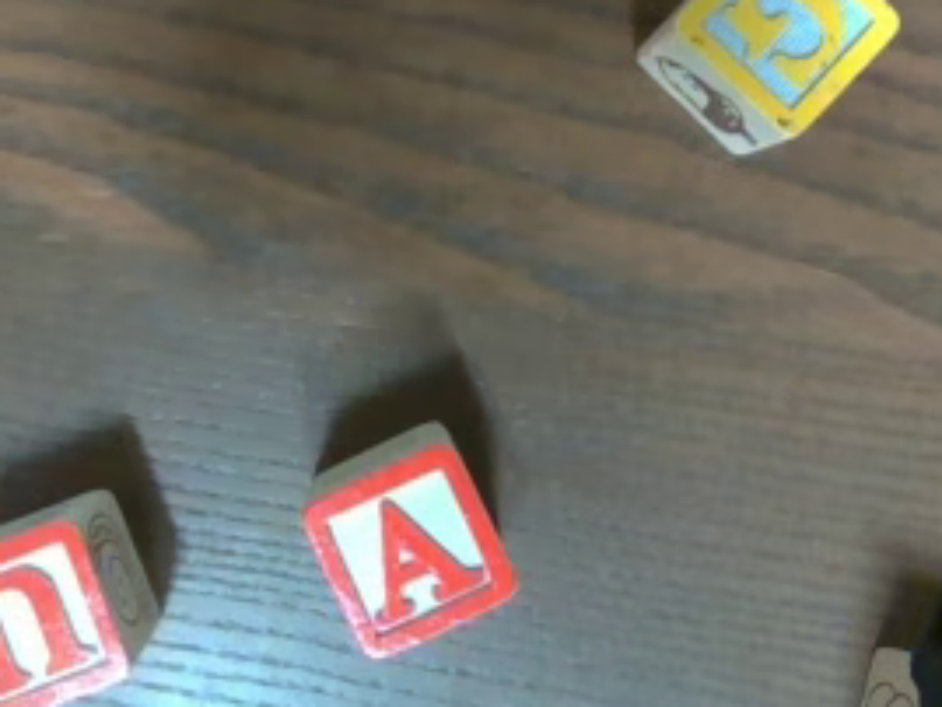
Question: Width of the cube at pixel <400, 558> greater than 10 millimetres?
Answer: yes

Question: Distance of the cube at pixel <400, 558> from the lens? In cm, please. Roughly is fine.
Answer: 20 centimetres

